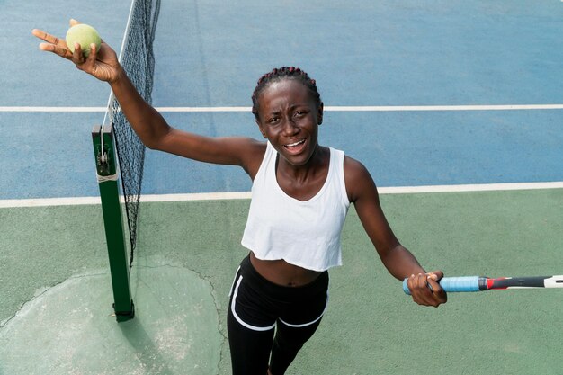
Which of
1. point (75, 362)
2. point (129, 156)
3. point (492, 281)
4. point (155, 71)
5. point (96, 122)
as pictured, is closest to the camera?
point (492, 281)

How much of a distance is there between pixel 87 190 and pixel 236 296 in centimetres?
336

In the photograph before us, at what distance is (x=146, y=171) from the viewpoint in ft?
22.2

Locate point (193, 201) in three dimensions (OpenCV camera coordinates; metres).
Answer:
(-0.90, 0.15, 6.32)

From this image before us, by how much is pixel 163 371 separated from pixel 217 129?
386 cm

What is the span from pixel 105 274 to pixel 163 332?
845 mm

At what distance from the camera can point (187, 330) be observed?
15.9 ft

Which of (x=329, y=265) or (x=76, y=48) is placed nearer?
(x=76, y=48)

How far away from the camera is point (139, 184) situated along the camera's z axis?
6.23 metres

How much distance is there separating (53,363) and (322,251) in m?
2.47

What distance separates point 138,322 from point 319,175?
2.44m

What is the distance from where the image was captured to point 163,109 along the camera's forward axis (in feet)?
26.4

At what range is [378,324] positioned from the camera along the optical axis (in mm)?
4996

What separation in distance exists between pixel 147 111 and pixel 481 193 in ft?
15.4

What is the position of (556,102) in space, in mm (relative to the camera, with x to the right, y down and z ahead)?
(4114, -1279, 9219)

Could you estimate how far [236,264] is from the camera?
18.1ft

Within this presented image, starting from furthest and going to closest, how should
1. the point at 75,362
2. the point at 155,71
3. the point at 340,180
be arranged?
the point at 155,71 > the point at 75,362 > the point at 340,180

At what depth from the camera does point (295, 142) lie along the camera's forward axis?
9.59 feet

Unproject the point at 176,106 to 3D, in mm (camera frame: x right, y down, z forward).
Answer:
(-1395, -1077, 8195)

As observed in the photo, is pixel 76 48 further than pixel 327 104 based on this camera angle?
No

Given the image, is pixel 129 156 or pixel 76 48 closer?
pixel 76 48

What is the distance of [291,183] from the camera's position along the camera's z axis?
125 inches

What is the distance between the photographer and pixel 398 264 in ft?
10.5
